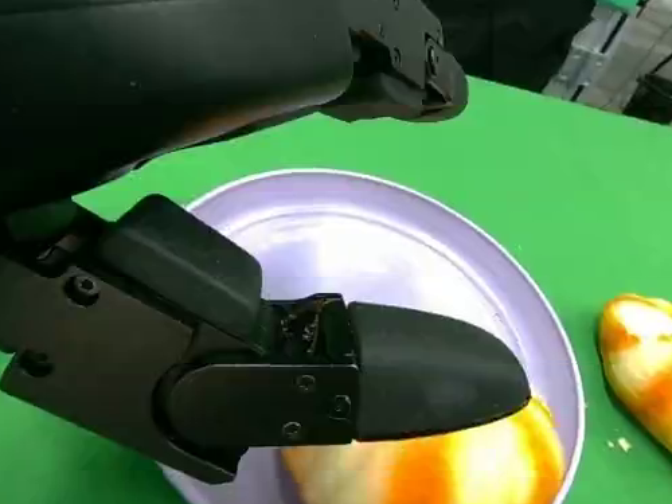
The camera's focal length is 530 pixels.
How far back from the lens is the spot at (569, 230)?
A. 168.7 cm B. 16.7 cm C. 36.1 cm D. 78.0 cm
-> C
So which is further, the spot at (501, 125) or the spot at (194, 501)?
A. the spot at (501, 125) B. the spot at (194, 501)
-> A
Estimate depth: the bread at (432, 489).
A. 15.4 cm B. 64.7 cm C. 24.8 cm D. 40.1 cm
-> A
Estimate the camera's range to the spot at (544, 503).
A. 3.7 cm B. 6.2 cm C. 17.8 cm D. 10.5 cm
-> C
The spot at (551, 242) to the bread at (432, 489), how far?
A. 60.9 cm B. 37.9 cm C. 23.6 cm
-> C
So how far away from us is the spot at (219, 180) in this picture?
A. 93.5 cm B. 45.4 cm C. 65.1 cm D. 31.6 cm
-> D
